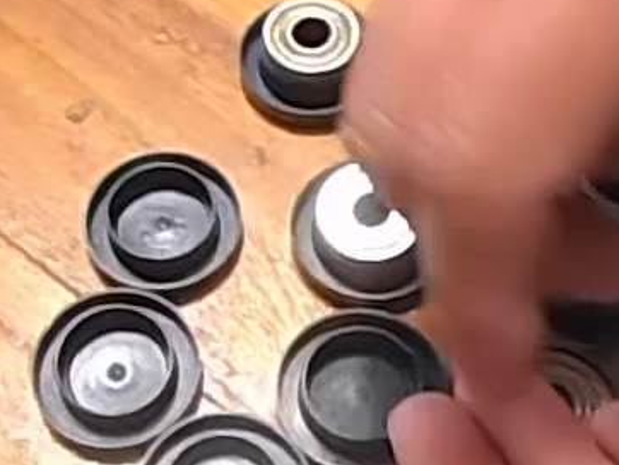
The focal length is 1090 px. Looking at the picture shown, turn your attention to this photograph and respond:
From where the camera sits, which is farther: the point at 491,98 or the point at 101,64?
the point at 101,64

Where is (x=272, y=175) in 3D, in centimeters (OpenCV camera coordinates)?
(-0.8, -1.3, 24.1)

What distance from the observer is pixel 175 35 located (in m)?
0.262

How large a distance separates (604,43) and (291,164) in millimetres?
128

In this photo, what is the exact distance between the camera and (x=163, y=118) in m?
0.250

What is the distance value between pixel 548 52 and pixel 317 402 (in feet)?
0.363

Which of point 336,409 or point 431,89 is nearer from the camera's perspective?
point 431,89

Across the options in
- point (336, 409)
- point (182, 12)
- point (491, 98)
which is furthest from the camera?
point (182, 12)

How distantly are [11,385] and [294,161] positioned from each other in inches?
3.08

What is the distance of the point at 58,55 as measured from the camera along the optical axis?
10.18 inches

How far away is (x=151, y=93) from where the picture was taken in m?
0.253

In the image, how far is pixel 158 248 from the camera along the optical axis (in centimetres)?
23.0

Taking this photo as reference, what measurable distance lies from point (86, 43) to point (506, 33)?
0.156m

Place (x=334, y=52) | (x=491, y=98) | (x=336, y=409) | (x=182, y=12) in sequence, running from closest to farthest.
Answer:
(x=491, y=98)
(x=336, y=409)
(x=334, y=52)
(x=182, y=12)

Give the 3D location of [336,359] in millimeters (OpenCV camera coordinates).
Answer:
(5, 25, 219)

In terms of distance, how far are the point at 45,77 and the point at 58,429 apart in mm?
89

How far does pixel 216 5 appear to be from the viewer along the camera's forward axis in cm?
26.7

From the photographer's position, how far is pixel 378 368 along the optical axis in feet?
0.717

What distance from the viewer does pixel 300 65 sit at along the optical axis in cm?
24.1

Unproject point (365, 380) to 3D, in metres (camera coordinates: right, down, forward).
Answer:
(0.011, 0.029, 0.217)

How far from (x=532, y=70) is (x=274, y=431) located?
0.108 metres

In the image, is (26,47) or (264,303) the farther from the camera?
(26,47)

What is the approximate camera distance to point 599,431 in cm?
18.0
